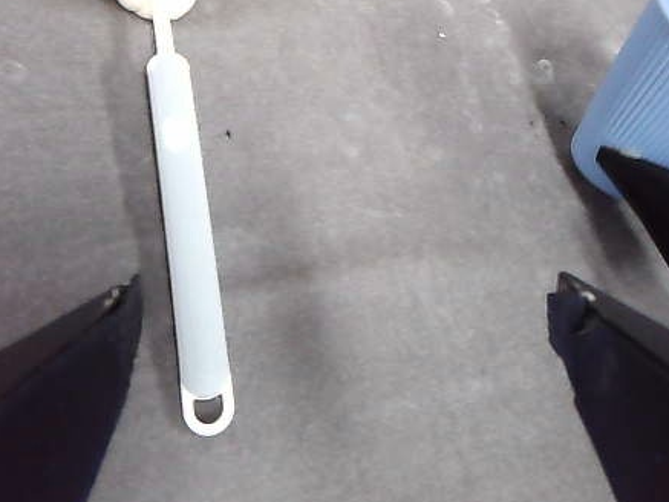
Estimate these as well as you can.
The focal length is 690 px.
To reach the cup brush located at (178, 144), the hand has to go left.
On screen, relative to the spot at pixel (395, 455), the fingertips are higher.
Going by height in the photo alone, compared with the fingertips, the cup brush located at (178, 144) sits higher.
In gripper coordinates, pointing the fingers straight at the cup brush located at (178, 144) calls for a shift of 73 mm to the left and 27 mm down.
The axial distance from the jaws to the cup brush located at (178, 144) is 166 mm.
